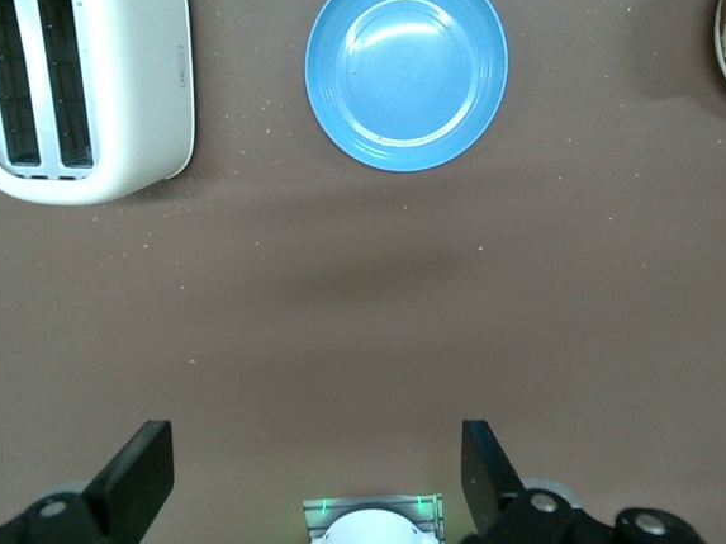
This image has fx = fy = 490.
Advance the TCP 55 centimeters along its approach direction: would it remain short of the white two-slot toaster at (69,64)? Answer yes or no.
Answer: no
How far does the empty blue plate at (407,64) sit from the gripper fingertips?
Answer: 41.8 centimeters
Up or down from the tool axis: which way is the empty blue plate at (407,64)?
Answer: up
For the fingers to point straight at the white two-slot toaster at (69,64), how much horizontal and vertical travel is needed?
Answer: left: 21.1 centimeters; up: 18.5 centimeters
